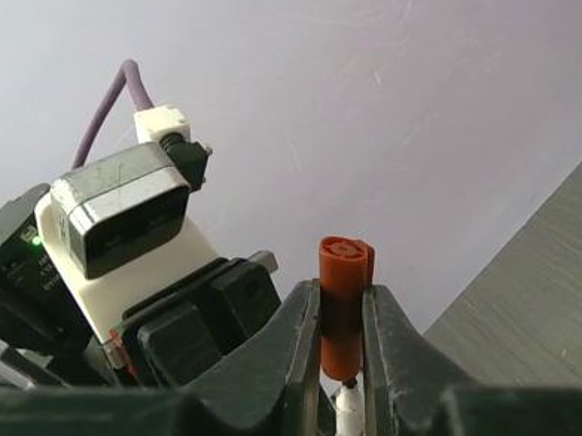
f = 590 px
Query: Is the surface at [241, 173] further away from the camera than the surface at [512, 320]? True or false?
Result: True
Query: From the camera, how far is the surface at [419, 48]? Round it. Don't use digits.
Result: Seventy-two centimetres
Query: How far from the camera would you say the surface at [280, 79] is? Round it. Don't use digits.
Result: Seventy-two centimetres
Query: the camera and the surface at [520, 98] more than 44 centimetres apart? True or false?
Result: True
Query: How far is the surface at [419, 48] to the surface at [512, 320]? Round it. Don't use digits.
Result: Thirty-five centimetres
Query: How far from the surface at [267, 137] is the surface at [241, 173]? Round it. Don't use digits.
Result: Five centimetres
